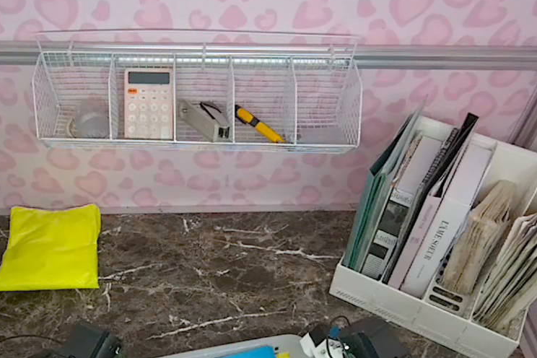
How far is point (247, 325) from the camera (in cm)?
104.2
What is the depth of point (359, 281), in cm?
101.2
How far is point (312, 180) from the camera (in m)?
1.212
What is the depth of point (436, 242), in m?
0.943
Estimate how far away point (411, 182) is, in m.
0.936
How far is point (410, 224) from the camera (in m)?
0.874
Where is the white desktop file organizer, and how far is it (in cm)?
(455, 230), 90.7 cm
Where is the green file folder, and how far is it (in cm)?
(380, 180), 85.7 cm
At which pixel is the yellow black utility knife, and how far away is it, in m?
(244, 114), 1.014 m
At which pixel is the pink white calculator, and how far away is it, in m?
(148, 89), 0.966 m
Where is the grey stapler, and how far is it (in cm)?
(213, 124), 90.8 cm
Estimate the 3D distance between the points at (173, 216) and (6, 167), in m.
0.382
